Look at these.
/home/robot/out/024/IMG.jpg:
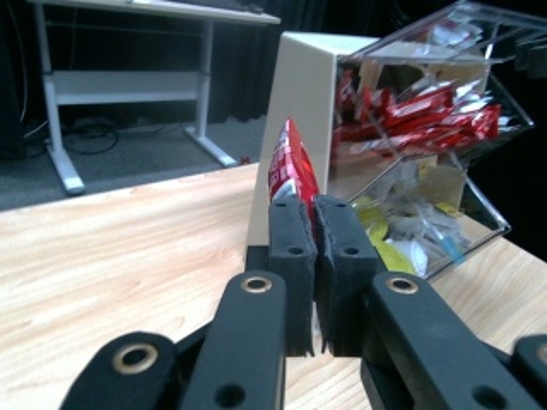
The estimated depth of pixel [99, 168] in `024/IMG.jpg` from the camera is one hundred sixty-nine centimetres.
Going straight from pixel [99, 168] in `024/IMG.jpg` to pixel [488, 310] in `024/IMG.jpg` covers one hundred sixty-six centimetres.
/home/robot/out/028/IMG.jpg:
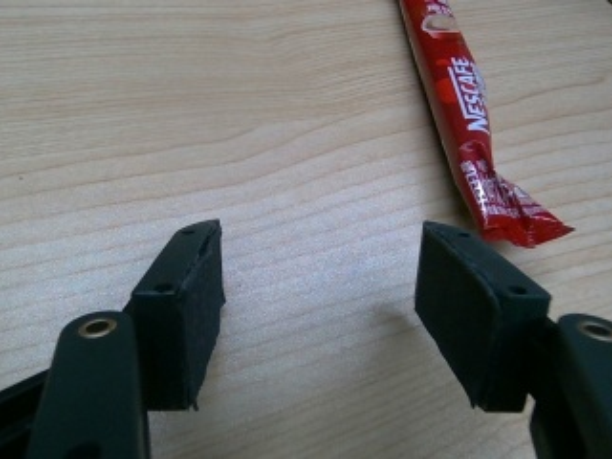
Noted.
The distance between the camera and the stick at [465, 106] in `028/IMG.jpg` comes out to fourteen centimetres.
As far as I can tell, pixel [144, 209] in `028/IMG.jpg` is twelve centimetres from the camera.
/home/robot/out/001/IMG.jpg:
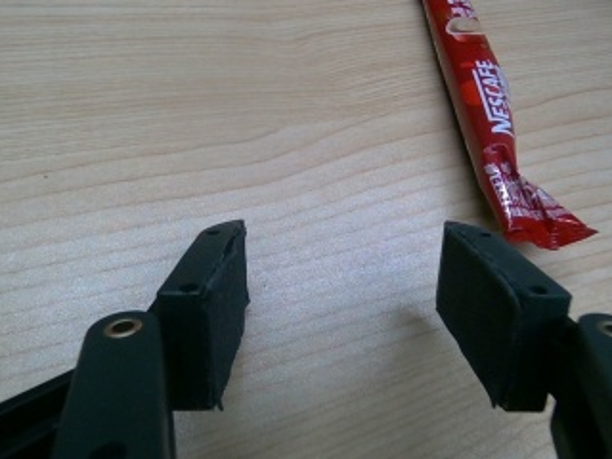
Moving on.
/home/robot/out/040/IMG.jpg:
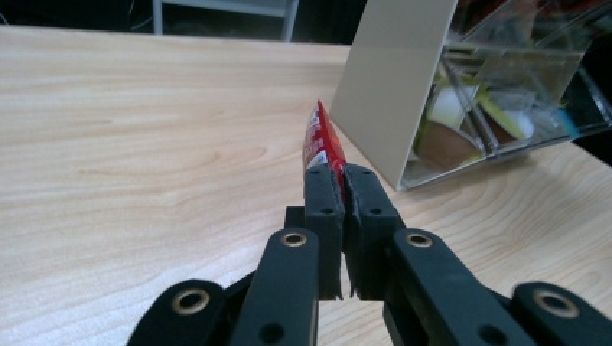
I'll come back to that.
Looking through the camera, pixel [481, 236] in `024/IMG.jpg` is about forty-five centimetres away.
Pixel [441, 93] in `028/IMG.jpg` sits fourteen centimetres from the camera.
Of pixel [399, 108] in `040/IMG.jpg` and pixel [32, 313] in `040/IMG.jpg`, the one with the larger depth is pixel [399, 108] in `040/IMG.jpg`.
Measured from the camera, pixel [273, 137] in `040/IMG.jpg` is thirty centimetres away.
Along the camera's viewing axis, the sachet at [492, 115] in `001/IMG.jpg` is thirteen centimetres out.
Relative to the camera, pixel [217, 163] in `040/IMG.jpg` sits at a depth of twenty-six centimetres.
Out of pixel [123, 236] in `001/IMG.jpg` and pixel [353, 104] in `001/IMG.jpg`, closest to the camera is pixel [123, 236] in `001/IMG.jpg`.
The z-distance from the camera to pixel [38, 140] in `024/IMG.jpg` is one hundred seventy-seven centimetres.
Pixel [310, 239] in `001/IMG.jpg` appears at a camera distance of twelve centimetres.
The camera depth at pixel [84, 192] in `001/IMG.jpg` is twelve centimetres.
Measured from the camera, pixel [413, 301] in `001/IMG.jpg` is eleven centimetres away.
